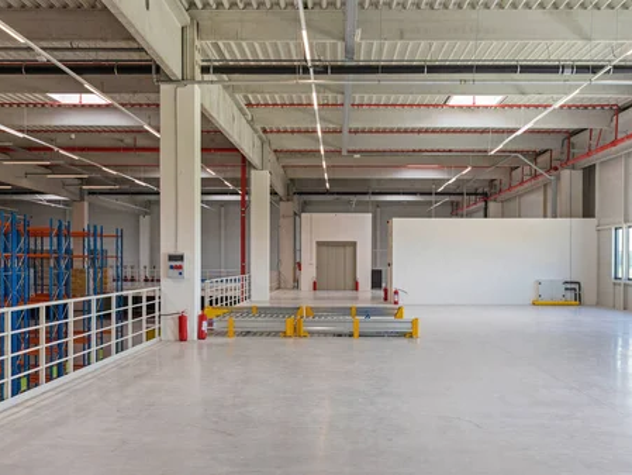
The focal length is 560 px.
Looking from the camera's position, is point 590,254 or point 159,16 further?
point 590,254

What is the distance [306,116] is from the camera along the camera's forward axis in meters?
17.0

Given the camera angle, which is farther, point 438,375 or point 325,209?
point 325,209

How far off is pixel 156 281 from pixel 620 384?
2855 centimetres

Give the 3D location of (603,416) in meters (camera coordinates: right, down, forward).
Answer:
(2.96, 1.84, 5.68)

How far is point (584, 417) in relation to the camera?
18.5 ft

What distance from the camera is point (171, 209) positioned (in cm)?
1084

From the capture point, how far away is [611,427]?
5.30 metres

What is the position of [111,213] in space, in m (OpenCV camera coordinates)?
(-13.23, -1.55, 36.55)

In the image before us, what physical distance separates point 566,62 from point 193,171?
28.7 ft

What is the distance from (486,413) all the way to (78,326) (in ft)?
59.7

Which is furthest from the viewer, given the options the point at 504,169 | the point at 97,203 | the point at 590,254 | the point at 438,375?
the point at 97,203

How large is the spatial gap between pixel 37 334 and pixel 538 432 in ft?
54.4

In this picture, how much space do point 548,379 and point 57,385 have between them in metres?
6.36

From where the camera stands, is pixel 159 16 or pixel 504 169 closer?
pixel 159 16

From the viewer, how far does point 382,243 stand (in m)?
34.7

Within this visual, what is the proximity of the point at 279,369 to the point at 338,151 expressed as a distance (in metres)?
15.3

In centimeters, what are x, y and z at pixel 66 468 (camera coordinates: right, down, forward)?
(-190, 176, 431)

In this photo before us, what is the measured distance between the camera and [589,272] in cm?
1982

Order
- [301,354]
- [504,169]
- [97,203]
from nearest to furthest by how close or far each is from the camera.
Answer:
[301,354], [504,169], [97,203]

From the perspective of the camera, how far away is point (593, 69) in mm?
12331

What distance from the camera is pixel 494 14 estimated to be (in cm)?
1063

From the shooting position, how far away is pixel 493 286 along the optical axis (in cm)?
2015
